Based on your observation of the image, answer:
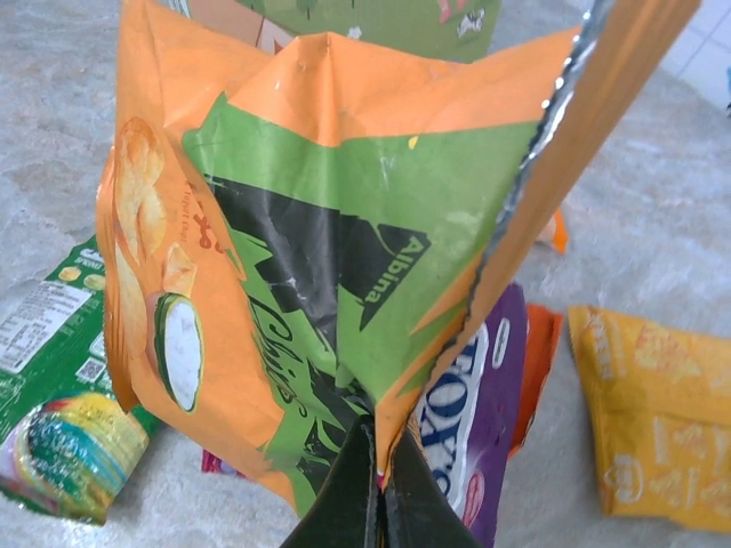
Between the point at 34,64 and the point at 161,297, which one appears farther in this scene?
the point at 34,64

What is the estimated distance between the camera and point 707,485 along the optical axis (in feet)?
0.813

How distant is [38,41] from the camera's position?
0.457 meters

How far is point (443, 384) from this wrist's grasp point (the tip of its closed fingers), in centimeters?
11.6

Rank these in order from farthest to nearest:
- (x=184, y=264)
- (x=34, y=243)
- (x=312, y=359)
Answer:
(x=34, y=243) > (x=184, y=264) > (x=312, y=359)

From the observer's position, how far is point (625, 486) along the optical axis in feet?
0.802

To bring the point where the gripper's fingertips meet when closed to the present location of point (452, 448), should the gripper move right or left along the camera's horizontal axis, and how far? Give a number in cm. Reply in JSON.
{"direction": "right", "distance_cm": 3.5}

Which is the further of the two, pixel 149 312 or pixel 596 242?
pixel 596 242

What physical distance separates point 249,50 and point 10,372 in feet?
0.840

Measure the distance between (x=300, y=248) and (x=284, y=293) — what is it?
1.1 cm

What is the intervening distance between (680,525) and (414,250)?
296 millimetres

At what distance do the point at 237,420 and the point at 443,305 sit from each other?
88 mm

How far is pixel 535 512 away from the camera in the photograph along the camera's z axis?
256 mm

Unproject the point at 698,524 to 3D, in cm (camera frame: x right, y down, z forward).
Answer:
(18.0, 13.7, 24.3)

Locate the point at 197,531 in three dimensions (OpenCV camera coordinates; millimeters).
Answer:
(-94, 140, 241)

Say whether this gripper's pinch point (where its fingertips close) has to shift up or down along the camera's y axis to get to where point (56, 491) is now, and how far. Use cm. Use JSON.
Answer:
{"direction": "down", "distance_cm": 7.5}

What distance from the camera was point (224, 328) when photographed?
0.413 ft

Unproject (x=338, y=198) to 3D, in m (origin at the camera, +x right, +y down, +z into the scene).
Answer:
(-0.005, -0.013, 0.075)

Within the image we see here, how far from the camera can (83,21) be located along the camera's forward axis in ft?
1.577

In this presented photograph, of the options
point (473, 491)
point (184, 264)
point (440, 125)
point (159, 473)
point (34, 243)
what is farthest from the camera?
point (34, 243)

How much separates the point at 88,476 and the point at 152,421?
0.038 meters

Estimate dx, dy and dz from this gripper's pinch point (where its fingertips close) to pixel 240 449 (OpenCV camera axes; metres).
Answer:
(-0.042, 0.019, 0.043)

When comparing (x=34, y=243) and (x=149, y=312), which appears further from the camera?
(x=34, y=243)

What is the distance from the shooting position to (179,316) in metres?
0.133

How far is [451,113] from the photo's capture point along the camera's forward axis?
0.064 metres

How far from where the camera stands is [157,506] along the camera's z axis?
0.809 ft

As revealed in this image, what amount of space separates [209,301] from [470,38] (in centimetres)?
27.4
